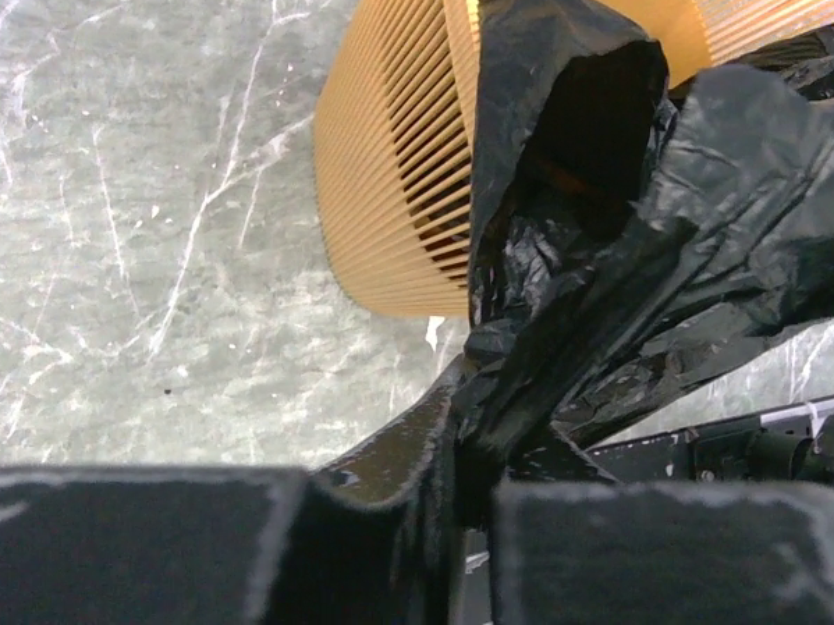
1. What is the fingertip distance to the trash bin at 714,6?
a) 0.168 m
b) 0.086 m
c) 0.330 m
c) 0.330 m
